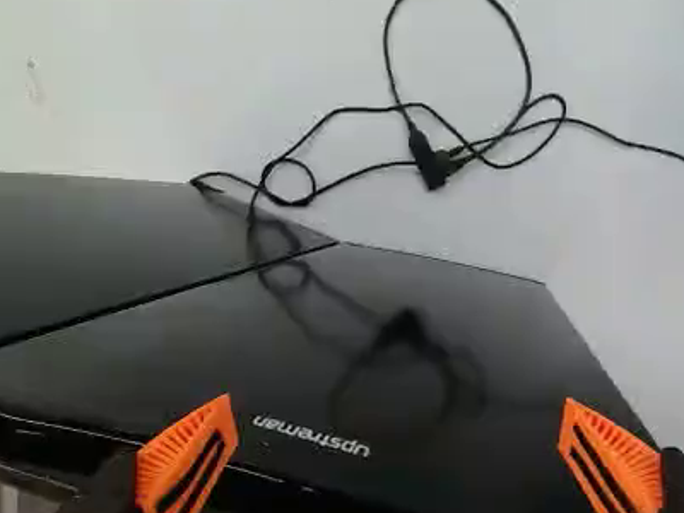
camera distance: the glossy black door at [414, 354] less than point [293, 300]? Yep.
Point [383, 24] closer than 1.5 m to the lens? Yep.
Point [252, 72] — depth, in meters? No need to be exact. Maybe 1.03 m.
Is it more than 0.5 m from the camera to point [110, 5]? Yep.
How far is point [383, 219] away from the glossy black door at [414, 354], in meters? No need to be exact. I get 0.63 m.
